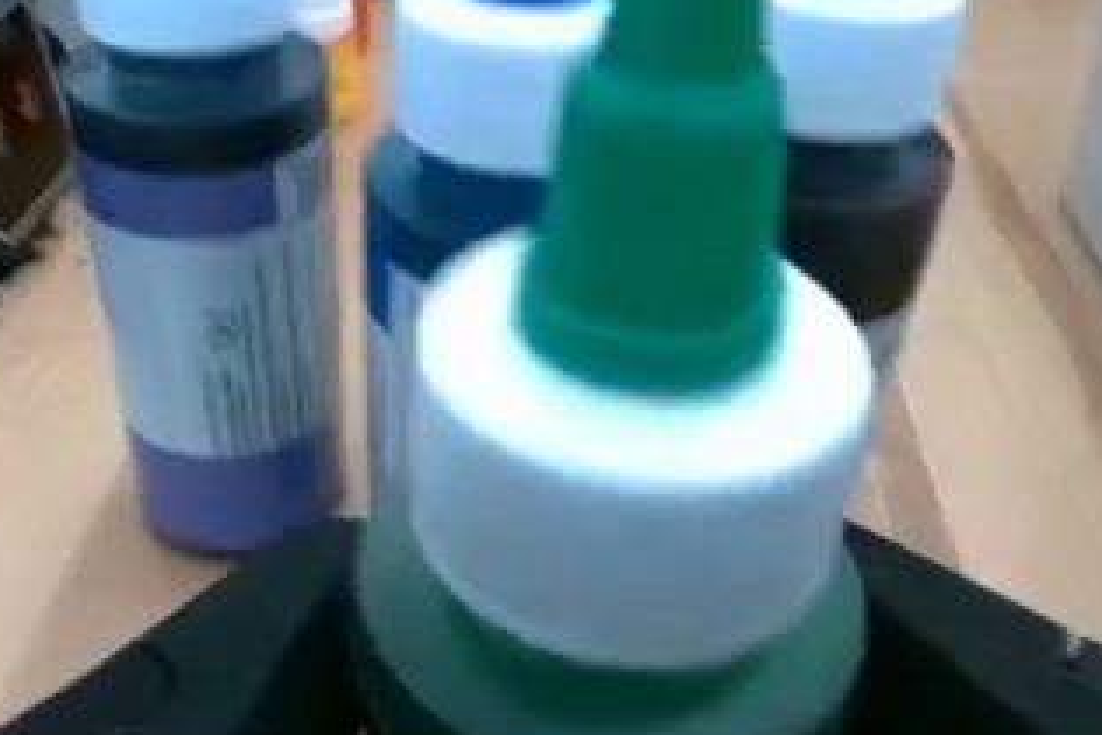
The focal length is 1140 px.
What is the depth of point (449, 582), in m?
0.07
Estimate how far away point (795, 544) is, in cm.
6.3
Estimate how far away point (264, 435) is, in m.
0.17
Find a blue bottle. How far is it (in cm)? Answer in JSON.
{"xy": [502, 8], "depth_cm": 11.1}
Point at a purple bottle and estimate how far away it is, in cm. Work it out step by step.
Pixel: (190, 78)
Edges: (77, 146), (327, 112)
Span in pixels = sqrt((327 - 77)**2 + (146 - 112)**2) = 252 px
True span ~ 3.2 cm
Depth = focal length * true span / span in pixels = 1140 * 3.2 / 252 = 14.5 cm
